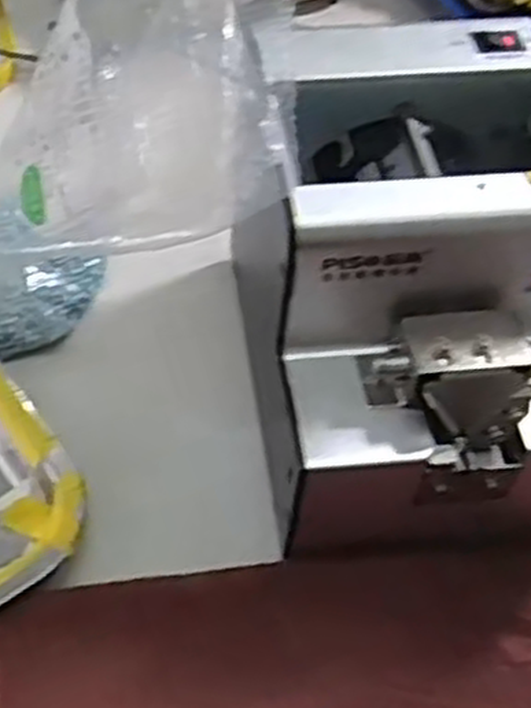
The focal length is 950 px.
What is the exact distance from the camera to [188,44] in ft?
1.145

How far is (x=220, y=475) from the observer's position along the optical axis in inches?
17.14

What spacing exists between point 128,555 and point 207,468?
0.053 m

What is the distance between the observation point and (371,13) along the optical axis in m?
0.656

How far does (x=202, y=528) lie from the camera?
42.5 cm

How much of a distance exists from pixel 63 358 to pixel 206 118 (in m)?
0.169

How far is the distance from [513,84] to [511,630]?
0.733 feet

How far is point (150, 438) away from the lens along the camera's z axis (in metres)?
0.448

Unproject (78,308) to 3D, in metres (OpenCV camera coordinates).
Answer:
(-0.095, -0.023, 0.472)

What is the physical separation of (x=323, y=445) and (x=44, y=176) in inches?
7.46

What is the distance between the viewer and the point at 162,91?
1.211ft

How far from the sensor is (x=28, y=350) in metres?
0.453

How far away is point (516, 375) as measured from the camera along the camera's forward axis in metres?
0.351

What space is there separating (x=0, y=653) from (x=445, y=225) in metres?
0.231

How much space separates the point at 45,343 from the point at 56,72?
0.129 m

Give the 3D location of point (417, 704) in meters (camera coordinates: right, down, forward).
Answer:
(0.057, 0.133, 0.368)

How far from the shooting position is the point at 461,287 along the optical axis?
1.194 ft

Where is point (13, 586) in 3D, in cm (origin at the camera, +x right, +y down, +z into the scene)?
(-10.0, 9.1, 37.0)
